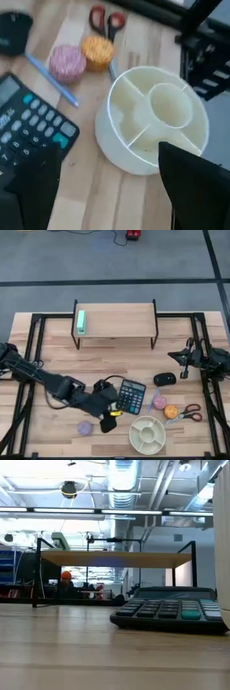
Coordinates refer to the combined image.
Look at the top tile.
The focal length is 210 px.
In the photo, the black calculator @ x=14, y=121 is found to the left of the gripper.
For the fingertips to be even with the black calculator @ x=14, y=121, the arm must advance 18 cm.
